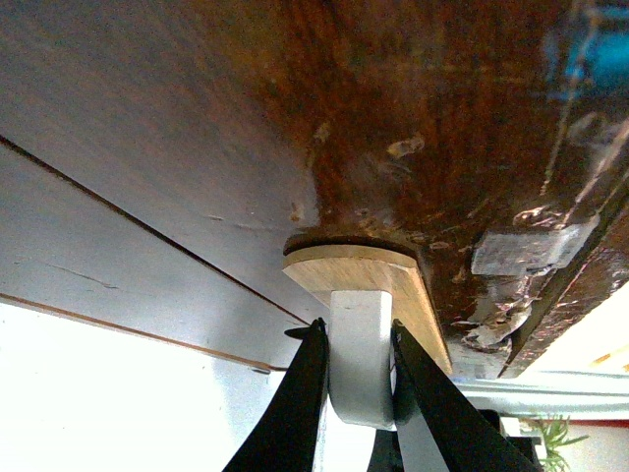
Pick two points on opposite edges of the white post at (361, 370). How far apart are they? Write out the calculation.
Actual size ≈ 3.0 cm
Opposite edges: (361, 290), (361, 425)
Size in pixels = 425 − 290 = 135 px
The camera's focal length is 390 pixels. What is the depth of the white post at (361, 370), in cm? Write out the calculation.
Depth = focal length × actual size ÷ size in pixels = 390 × 3.0 ÷ 135 = 8.7 cm
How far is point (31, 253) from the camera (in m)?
0.102
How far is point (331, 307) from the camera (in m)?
0.091
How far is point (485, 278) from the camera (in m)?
0.087
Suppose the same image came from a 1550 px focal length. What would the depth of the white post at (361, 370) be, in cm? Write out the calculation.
Depth = focal length × actual size ÷ size in pixels = 1550 × 3.0 ÷ 135 = 34.4 cm
